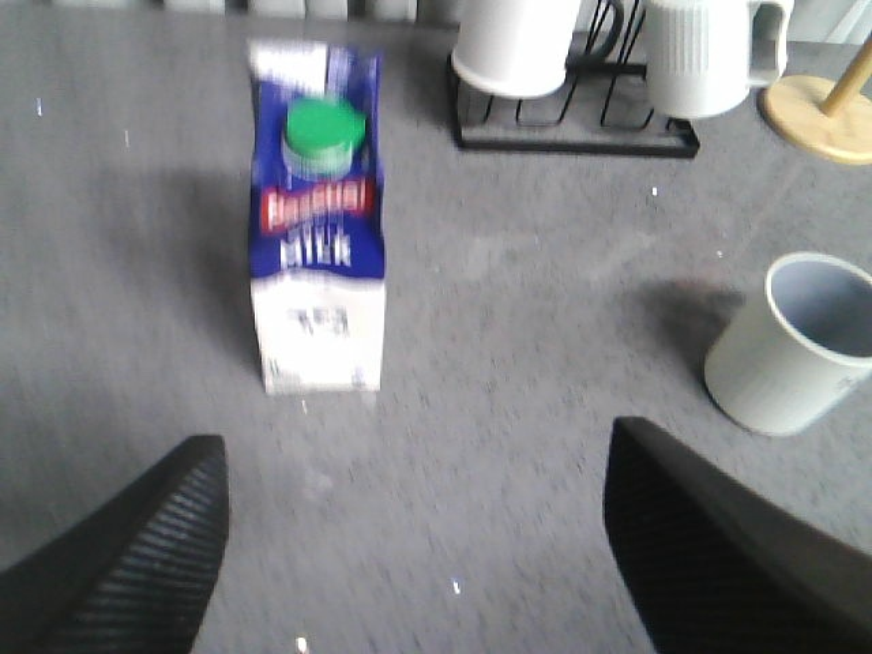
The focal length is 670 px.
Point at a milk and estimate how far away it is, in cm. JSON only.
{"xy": [316, 244], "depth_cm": 33.8}
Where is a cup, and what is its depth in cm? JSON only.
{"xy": [797, 349], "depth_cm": 38.9}
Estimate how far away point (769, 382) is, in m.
0.418
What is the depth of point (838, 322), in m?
0.434
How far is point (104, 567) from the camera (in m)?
0.073
